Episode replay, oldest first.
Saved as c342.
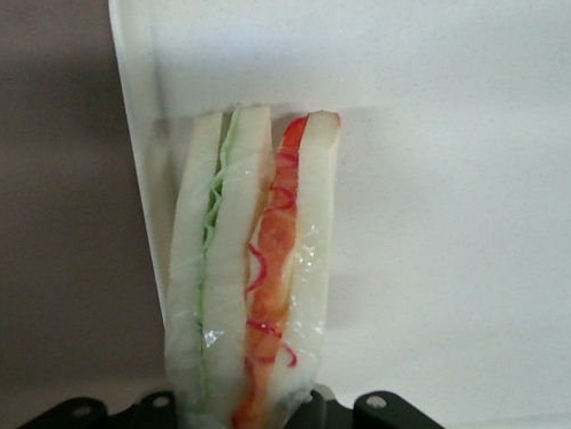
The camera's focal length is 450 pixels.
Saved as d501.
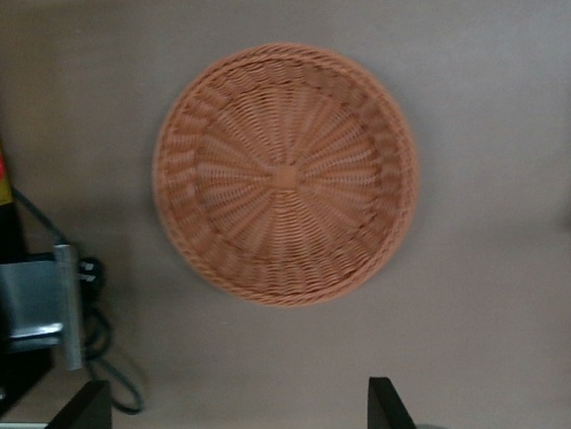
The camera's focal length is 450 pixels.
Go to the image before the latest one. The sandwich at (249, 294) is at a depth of 11 centimetres.
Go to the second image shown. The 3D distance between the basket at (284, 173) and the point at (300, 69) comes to 12 centimetres.
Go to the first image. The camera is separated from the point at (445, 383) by 24 centimetres.
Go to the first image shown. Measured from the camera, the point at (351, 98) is 18 centimetres away.
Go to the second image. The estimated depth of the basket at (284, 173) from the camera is 53 centimetres.
